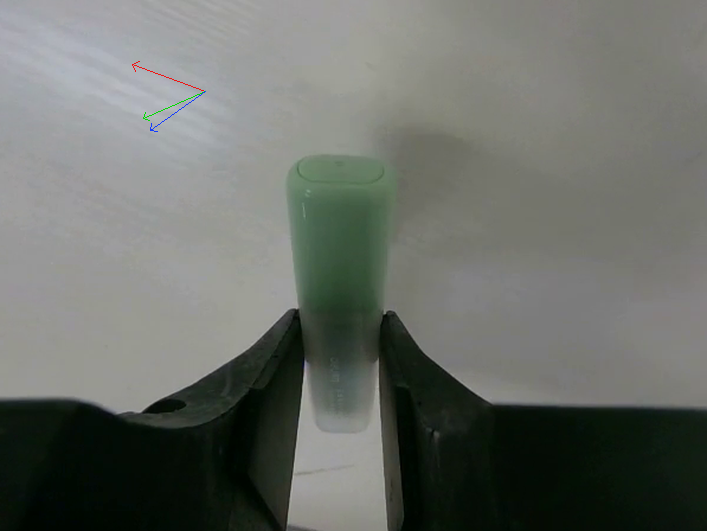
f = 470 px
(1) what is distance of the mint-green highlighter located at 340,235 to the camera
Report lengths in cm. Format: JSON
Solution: {"value_cm": 11.2}
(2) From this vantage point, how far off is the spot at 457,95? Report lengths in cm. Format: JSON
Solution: {"value_cm": 13.0}
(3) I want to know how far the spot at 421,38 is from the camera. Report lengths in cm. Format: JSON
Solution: {"value_cm": 12.1}
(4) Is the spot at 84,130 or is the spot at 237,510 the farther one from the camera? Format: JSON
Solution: {"value": "spot at 84,130"}
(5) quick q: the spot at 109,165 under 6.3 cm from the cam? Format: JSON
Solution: {"value": false}
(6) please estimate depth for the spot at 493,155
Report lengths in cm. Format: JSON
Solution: {"value_cm": 14.0}
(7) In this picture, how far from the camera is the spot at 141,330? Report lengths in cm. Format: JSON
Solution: {"value_cm": 19.3}
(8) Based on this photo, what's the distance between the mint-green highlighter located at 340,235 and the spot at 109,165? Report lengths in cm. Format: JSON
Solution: {"value_cm": 8.6}
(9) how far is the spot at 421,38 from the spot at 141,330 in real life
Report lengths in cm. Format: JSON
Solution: {"value_cm": 15.4}
